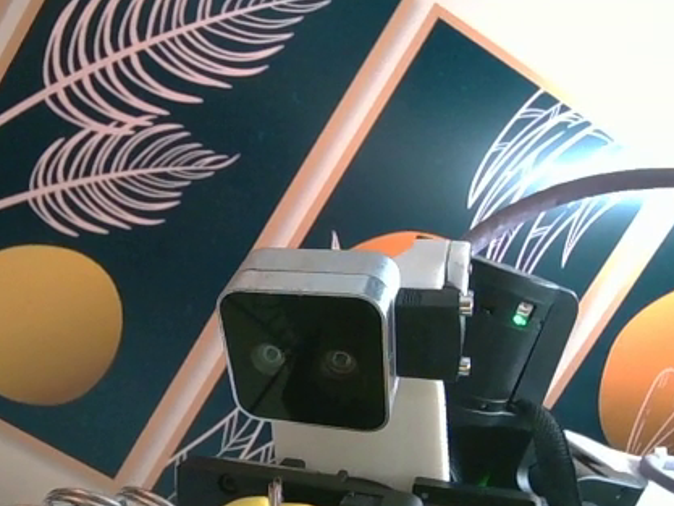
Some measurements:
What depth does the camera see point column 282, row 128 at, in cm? Looks like 68.5 cm.
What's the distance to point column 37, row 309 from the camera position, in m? Roughly 0.652 m.
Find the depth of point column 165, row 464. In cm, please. Depth: 69.0 cm.
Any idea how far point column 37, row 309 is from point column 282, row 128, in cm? About 32.5 cm apart.
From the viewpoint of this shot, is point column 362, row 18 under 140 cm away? Yes.
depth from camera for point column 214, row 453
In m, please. It's about 0.700 m away.
